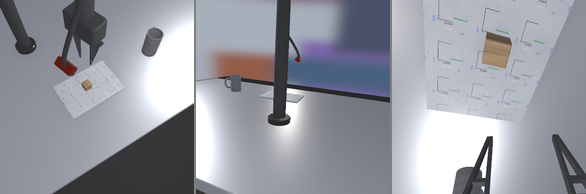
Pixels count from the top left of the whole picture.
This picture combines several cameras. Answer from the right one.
- Determine the axial distance between the fingertips and the block.
a: 4.3 inches
b: 2.7 inches
- a
- How far left or right should I steer the arm to line up with the block?
a: right by 0.8 inches
b: left by 0.8 inches
- b
- Distance from the end of the fingers to the mug, please.
a: 12.2 inches
b: 6.5 inches
- a
